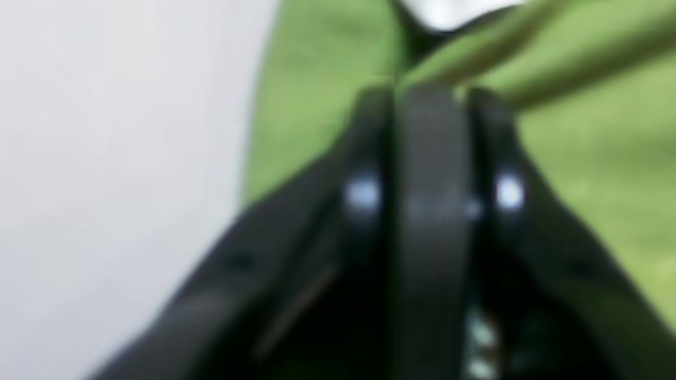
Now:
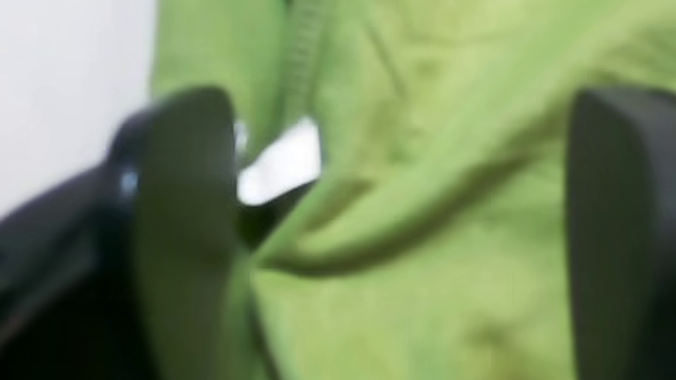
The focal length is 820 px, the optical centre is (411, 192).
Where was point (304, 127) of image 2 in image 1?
out of view
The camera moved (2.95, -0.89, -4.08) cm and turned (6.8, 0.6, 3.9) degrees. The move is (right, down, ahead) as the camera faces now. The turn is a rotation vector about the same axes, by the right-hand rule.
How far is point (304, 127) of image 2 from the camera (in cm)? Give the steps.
In image 1: out of view, so can't triangulate
Estimated depth: about 14.9 cm
